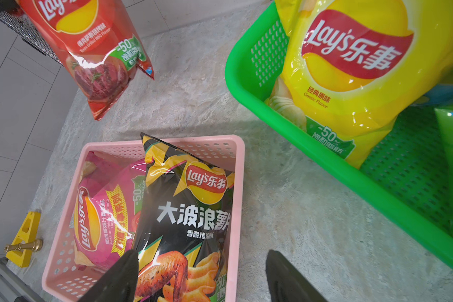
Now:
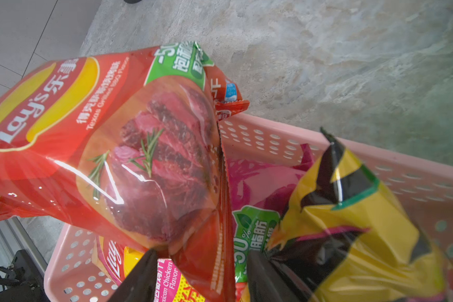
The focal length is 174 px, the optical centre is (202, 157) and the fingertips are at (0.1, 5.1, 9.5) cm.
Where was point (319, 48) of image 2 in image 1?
[192, 99]
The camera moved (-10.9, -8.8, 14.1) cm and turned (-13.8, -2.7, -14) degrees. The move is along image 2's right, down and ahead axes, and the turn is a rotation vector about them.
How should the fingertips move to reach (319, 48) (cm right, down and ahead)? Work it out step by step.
Same point in image 1: (192, 99)
Lens distortion: small
Without the rotation = (192, 99) rotated by (13.8, 2.7, 14) degrees = (221, 48)
Parallax in x = 221 − 319 = -98 px
Pixels from centre = 221 − 202 = 19 px
Depth = (focal length × move right − pixels from centre × move ahead) ÷ parallax = (174 × (-10.9) − 19 × 14.1) ÷ (-98) = (-1896.6 − 267.9) ÷ (-98) = -2164.5 ÷ (-98) = 22.1 cm
Right of the camera ≈ 14.9 cm
Down from the camera ≈ -13.0 cm
From the fingertips = (right, down, depth) − fingertips = (14.9, -13.0, 22.1) − (0.1, 5.1, 9.5) = (14.8, -18.1, 12.6) cm
Between the fingers? no
